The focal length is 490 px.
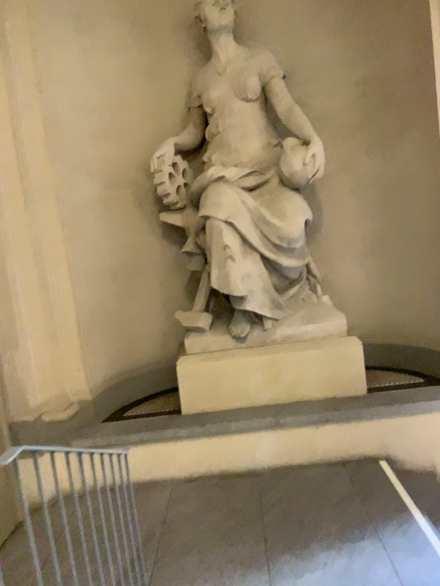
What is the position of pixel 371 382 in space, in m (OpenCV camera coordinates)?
(1.36, 0.82, 4.43)

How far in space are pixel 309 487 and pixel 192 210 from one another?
2.52 metres

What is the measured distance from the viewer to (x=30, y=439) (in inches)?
148

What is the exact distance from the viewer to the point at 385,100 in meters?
4.31

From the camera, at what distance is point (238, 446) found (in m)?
3.97

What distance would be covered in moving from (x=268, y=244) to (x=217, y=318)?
2.78ft

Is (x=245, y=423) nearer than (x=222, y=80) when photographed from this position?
Yes

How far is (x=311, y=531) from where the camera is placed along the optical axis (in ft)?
10.3

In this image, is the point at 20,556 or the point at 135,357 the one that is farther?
the point at 135,357

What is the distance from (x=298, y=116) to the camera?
4.12m

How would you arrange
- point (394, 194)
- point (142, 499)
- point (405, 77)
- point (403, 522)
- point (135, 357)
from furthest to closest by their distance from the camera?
point (135, 357), point (394, 194), point (405, 77), point (142, 499), point (403, 522)

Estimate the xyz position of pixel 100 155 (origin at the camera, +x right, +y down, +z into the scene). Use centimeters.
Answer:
(-112, -127, 459)

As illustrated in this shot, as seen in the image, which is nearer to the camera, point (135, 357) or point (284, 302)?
point (284, 302)

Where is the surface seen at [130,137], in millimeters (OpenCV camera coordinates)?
(-897, -1532, 4871)

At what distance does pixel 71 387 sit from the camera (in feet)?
13.7

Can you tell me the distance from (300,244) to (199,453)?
1.89m

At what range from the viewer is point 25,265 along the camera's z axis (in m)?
3.94

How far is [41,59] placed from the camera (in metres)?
4.00

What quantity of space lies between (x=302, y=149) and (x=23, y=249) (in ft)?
7.81

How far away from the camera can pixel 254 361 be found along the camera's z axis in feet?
13.5

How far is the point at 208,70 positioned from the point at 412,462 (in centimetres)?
383

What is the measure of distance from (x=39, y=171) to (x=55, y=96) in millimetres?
700

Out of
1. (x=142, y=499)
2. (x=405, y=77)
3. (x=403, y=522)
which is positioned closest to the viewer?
(x=403, y=522)
